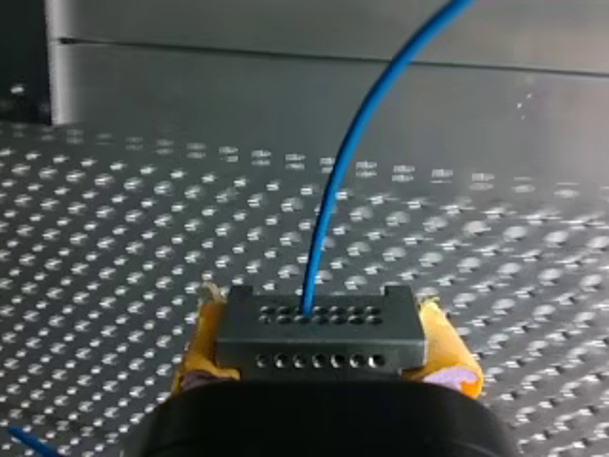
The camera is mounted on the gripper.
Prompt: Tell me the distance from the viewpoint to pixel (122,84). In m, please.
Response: About 0.337 m.

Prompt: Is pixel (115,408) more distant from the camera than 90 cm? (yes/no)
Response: No

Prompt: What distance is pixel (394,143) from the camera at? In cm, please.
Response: Estimated at 30.1 cm.

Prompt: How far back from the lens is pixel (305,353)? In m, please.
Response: It's 0.109 m away.

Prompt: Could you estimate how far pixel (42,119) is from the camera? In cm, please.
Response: I'd say 35.1 cm.

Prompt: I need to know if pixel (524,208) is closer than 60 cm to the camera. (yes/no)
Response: Yes

